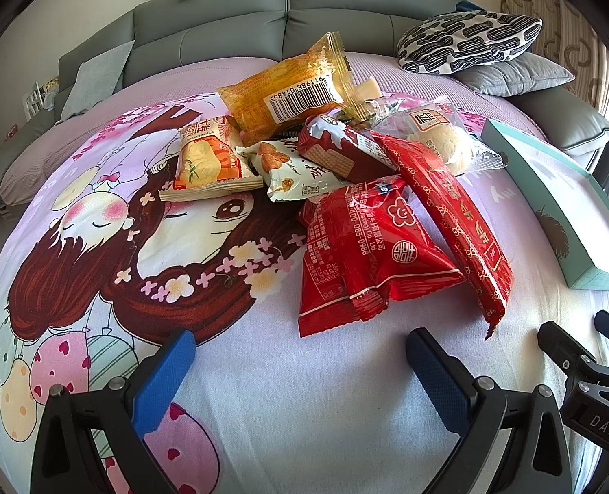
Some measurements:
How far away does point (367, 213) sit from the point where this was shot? 3.6 in
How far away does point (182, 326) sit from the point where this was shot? 4.2 in
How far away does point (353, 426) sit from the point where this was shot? 3.1 in
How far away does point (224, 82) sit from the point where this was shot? 18.3 in
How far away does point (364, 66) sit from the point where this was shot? 16.9 in
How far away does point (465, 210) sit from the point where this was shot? 4.3 in
